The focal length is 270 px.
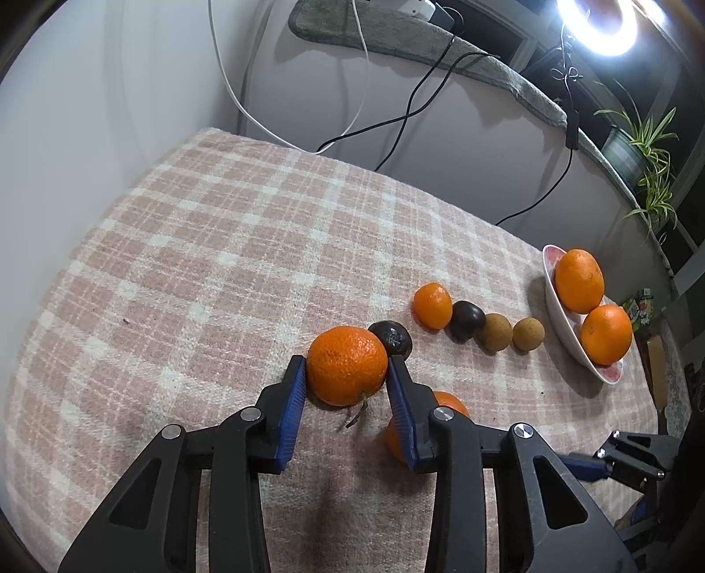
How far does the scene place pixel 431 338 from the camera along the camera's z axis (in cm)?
16.3

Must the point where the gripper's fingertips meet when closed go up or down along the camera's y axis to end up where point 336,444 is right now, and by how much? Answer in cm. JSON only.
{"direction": "down", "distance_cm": 3.3}

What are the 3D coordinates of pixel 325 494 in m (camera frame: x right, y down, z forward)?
(-0.009, 0.086, 0.092)

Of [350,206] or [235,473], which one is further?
[350,206]

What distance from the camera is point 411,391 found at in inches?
3.58

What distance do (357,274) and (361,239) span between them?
0.111ft

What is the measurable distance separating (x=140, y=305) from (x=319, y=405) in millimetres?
107

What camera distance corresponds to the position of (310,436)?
107mm

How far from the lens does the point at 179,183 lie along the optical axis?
0.560 feet

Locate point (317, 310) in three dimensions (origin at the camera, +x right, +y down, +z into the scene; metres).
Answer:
(-0.016, 0.009, 0.148)

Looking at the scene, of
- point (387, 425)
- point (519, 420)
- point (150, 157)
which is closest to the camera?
point (387, 425)

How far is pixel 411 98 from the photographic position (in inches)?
11.82

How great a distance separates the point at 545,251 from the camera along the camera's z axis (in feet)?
0.764

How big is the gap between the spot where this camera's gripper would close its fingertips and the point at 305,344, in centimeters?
2.3

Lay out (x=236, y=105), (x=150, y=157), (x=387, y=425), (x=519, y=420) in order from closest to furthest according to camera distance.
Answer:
(x=387, y=425)
(x=519, y=420)
(x=150, y=157)
(x=236, y=105)

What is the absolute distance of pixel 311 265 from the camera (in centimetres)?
16.5

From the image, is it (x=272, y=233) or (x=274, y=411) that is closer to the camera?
(x=274, y=411)

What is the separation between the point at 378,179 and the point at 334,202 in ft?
0.226

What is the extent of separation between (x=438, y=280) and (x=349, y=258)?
69 millimetres

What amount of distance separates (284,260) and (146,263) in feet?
0.288

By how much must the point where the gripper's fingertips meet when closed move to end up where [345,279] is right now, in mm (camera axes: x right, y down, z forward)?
(-1, -43, 37)

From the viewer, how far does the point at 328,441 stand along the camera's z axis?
108mm

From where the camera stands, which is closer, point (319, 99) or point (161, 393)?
point (161, 393)

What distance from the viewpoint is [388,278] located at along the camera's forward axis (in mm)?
179

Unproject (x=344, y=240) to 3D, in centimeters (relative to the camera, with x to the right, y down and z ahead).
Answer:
(-0.2, -3.7, 18.6)

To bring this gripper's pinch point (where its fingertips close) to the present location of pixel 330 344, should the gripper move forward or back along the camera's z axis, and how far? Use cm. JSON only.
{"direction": "back", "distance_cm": 2.2}

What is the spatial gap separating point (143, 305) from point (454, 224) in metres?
0.264
